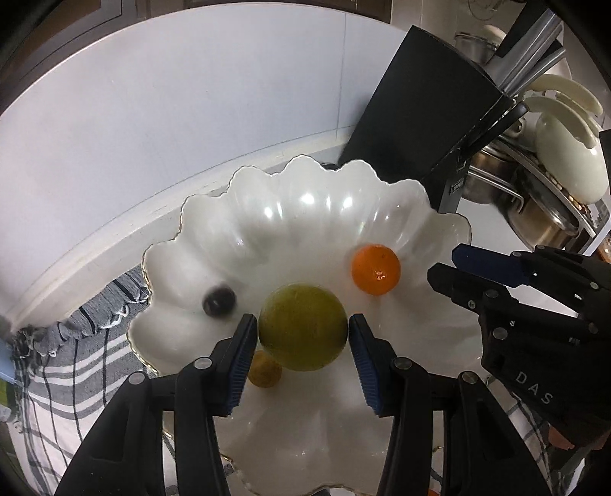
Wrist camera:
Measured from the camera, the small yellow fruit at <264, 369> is 5.9 inches away.
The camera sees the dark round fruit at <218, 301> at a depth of 7.6 inches.
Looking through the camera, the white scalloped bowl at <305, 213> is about 9.5 inches away.
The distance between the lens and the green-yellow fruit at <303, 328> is 3.9 inches.
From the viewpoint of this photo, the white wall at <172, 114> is 6.6 inches away.
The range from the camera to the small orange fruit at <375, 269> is 7.4 inches.
